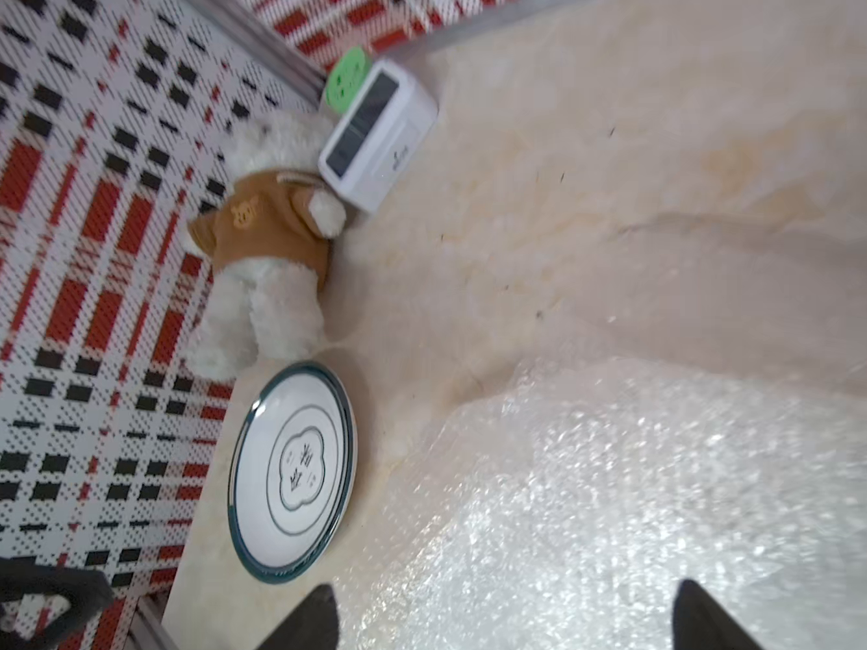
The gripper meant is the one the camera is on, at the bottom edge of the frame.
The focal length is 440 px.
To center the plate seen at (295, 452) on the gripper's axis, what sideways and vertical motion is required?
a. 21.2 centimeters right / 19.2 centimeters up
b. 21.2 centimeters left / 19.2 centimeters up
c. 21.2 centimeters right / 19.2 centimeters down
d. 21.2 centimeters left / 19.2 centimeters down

d.

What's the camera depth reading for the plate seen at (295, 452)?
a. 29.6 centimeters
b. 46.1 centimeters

b.

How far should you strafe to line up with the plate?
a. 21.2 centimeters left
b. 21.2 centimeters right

a.

